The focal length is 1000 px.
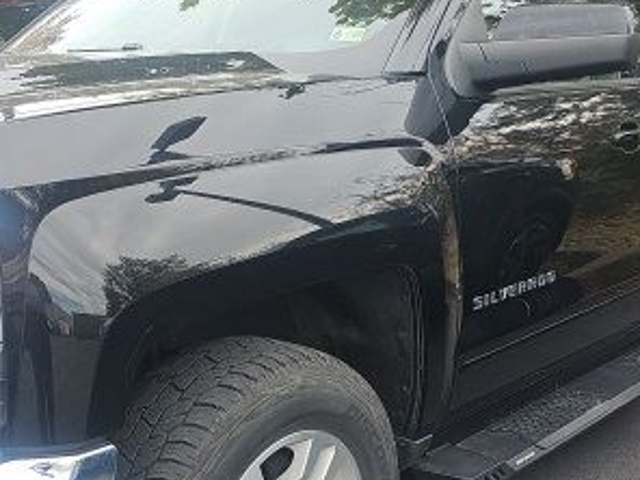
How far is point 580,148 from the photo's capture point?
298 centimetres

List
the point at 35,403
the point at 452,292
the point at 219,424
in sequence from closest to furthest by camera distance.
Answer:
the point at 35,403 → the point at 219,424 → the point at 452,292

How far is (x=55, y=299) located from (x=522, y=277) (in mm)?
1548

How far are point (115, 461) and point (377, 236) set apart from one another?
83 cm

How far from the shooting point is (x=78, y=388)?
165 centimetres

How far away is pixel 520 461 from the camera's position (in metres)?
2.75

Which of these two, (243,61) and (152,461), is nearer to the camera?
(152,461)

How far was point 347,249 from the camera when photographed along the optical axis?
7.14 feet

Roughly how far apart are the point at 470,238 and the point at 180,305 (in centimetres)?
96

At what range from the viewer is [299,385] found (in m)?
2.04

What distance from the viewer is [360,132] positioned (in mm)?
2304

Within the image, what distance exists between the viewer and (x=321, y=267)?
7.00 ft

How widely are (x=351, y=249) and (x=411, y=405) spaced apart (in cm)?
56

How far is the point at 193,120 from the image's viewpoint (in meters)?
1.98

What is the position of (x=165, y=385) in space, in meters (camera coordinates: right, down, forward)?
(-0.30, 0.29, 1.94)

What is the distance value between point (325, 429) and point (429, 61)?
3.15ft

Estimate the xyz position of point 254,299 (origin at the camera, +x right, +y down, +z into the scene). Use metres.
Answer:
(-0.13, 0.12, 2.02)

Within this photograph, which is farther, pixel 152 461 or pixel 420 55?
pixel 420 55

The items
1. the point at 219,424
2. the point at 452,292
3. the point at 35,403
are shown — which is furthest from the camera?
the point at 452,292

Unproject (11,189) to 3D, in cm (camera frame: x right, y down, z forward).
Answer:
(-51, -9, 160)

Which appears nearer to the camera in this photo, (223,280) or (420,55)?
(223,280)

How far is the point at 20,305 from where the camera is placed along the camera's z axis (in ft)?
5.17

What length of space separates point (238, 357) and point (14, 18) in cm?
473
